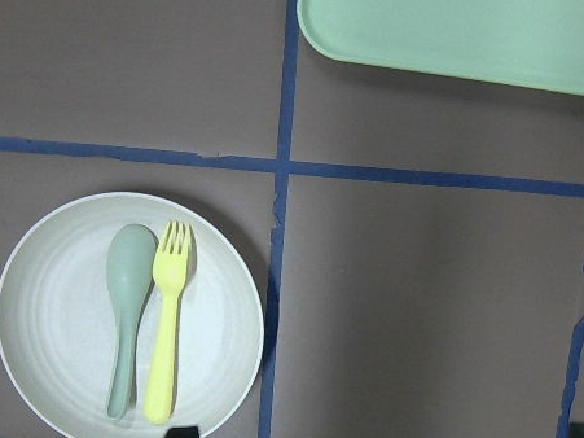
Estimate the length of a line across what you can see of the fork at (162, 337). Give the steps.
Actual size ~ 15.6 cm
Edges: (153, 422), (176, 221)
Size in the image = sqrt((176 - 153)**2 + (422 - 221)**2) = 202 px
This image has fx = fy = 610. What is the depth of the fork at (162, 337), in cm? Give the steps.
Depth = focal length * actual size / size in the image = 610 * 15.6 / 202 = 47.1 cm
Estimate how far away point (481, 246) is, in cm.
46.0
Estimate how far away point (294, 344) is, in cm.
47.7
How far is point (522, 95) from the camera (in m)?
0.439
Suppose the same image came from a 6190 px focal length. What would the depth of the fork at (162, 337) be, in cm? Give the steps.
Depth = focal length * actual size / size in the image = 6190 * 15.6 / 202 = 478.0 cm
